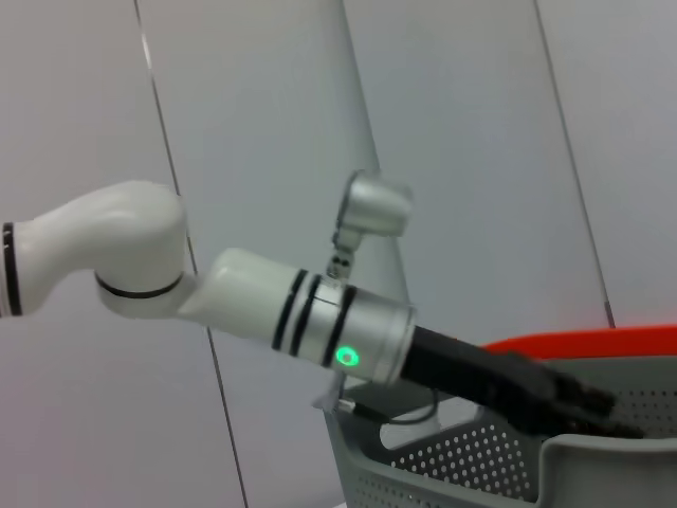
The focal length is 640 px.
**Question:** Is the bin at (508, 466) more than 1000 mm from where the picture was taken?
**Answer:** No

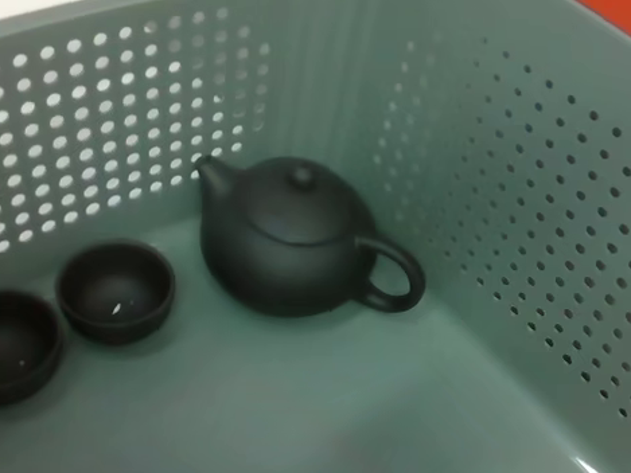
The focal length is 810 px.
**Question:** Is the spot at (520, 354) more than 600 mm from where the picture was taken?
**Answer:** No

